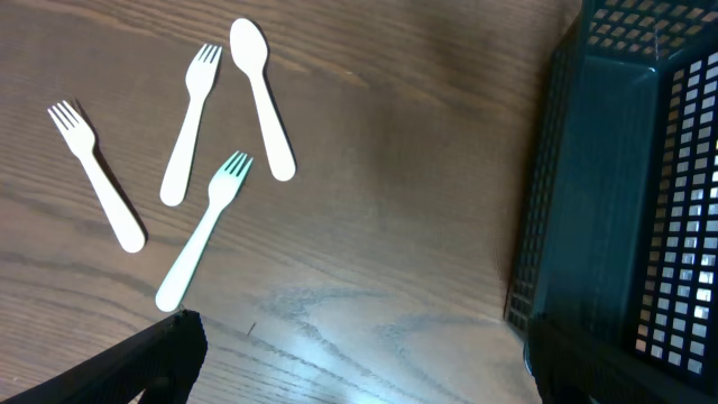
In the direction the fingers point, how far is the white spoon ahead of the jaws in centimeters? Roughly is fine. 31
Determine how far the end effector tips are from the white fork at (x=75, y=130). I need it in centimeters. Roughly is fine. 39
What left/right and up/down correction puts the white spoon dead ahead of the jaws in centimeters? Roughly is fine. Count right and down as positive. -11, -6
